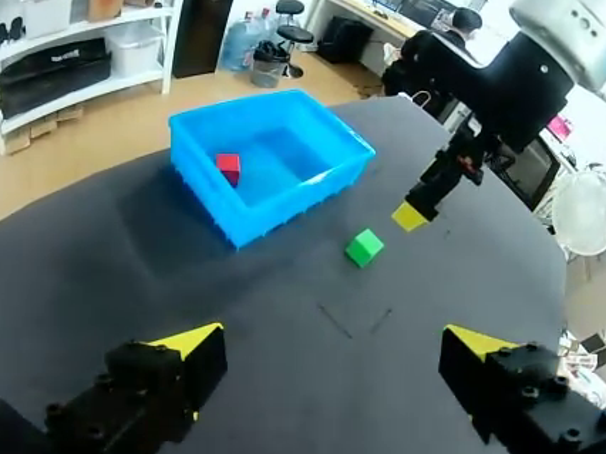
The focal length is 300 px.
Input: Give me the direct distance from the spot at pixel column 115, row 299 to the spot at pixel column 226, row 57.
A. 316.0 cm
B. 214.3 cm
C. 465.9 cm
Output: B
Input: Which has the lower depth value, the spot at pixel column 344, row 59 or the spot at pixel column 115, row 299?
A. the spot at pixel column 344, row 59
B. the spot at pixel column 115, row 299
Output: B
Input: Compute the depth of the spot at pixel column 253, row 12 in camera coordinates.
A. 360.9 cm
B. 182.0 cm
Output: B
